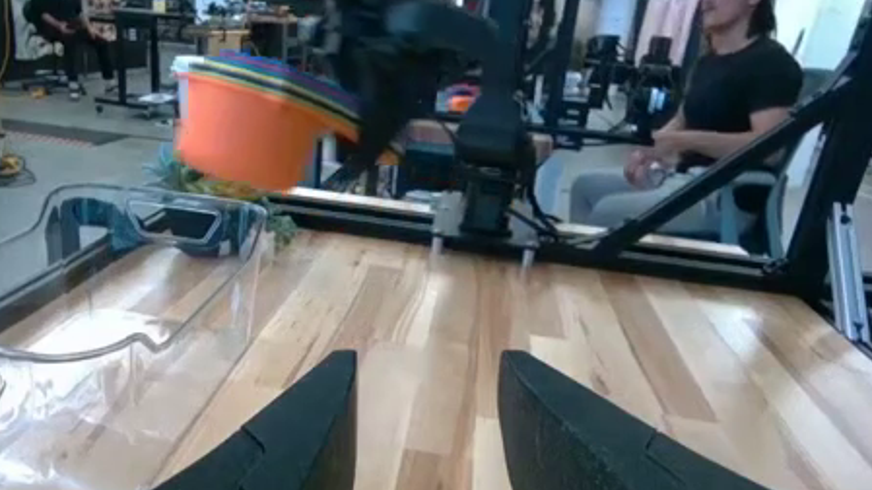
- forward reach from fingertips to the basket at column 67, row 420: 239 millimeters
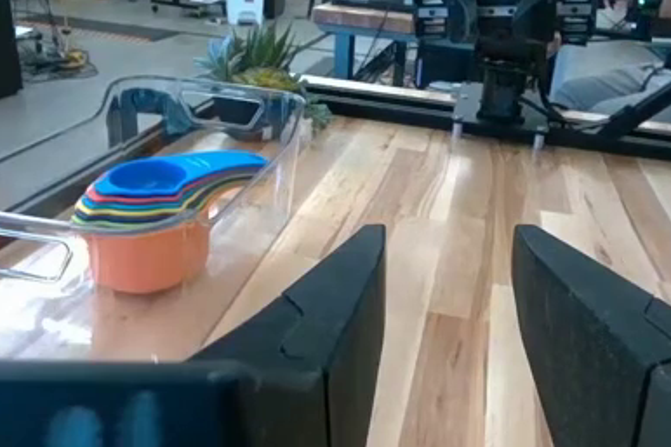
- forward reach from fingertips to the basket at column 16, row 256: 263 millimeters
